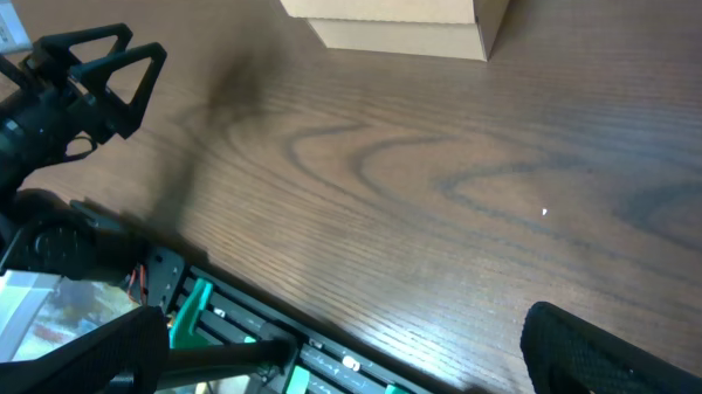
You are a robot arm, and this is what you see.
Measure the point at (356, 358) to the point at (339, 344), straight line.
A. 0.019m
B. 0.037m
A. 0.019m
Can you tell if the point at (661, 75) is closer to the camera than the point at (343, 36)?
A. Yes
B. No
A. Yes
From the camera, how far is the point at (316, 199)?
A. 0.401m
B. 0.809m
A. 0.401m
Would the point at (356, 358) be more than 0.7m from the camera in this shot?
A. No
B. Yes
A. No
